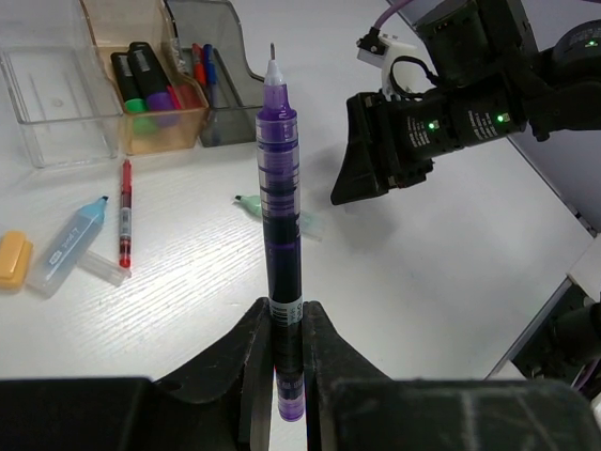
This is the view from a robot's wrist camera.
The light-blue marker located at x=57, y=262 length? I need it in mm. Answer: 100
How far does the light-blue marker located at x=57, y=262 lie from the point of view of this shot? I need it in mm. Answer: 341
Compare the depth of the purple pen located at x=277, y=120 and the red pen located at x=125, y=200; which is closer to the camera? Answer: purple pen
